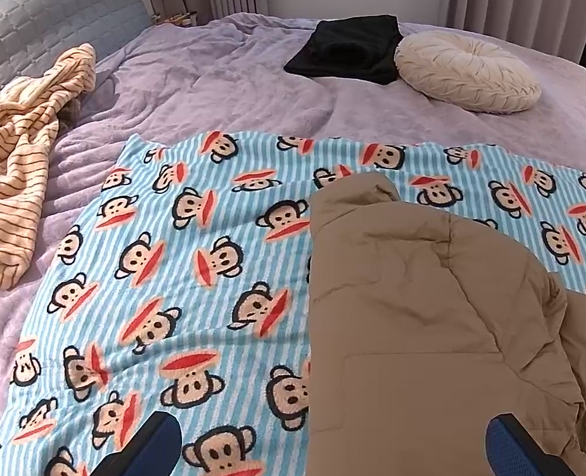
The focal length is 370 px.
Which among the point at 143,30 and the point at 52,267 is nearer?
the point at 52,267

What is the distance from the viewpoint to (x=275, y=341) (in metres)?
0.400

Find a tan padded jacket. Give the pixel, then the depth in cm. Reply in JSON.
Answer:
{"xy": [423, 344], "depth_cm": 26.8}

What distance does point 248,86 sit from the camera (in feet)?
2.901

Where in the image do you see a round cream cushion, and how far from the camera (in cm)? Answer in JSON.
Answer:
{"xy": [465, 71], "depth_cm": 68.1}

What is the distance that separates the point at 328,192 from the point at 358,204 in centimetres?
4.6

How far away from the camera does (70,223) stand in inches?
21.83

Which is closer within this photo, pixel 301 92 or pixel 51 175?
pixel 51 175

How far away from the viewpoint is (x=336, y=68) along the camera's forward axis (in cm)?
88.9

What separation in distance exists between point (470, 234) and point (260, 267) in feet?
0.866

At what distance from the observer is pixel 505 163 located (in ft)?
1.874

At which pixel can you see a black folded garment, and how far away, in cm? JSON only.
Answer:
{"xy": [346, 47], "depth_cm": 88.6}

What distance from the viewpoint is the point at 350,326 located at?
294 mm

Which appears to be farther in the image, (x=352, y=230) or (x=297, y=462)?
(x=352, y=230)

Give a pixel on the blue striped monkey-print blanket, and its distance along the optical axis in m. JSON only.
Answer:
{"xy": [186, 272], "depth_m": 0.487}

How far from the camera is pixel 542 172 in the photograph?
560 mm

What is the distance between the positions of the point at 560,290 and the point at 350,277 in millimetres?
215

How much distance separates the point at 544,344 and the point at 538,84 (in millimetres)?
761

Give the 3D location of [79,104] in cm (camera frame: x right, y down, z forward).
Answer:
(-52.4, -35.1, 75.1)

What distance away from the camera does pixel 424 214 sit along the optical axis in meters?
0.353

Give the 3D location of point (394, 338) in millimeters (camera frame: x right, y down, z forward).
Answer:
(81, 79, 276)
